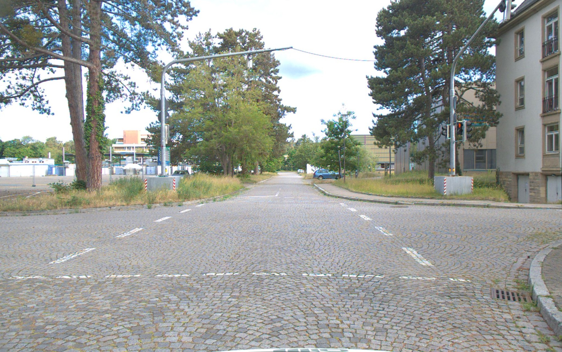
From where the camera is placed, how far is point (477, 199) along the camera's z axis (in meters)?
21.3

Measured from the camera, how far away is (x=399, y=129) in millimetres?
36623

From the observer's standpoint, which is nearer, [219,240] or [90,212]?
[219,240]

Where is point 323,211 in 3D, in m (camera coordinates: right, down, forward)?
(1.26, 1.24, 15.97)

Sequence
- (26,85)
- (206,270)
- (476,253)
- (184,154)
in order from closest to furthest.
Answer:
(206,270) → (476,253) → (26,85) → (184,154)

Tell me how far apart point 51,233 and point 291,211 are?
745cm

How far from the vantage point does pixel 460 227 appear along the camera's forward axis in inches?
465

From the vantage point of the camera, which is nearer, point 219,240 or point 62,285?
point 62,285

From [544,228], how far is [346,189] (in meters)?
20.2

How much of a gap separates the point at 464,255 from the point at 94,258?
6.41 m

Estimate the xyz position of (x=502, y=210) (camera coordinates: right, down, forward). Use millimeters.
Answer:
(7293, 1180, 15873)

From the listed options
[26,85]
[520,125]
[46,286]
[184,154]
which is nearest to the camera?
[46,286]

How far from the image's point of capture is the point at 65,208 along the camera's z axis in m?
17.6

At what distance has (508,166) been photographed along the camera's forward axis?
37.4 m

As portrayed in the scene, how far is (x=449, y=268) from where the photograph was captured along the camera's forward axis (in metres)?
7.33

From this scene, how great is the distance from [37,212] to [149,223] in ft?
20.8

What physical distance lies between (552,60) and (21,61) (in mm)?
31084

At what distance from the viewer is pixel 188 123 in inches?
2202

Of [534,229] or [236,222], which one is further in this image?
[236,222]

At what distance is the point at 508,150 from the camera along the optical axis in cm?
3728

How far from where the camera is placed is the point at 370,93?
4023cm

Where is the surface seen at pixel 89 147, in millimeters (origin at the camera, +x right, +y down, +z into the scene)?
(-9309, -1158, 22439)

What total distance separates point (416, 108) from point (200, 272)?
4040 centimetres
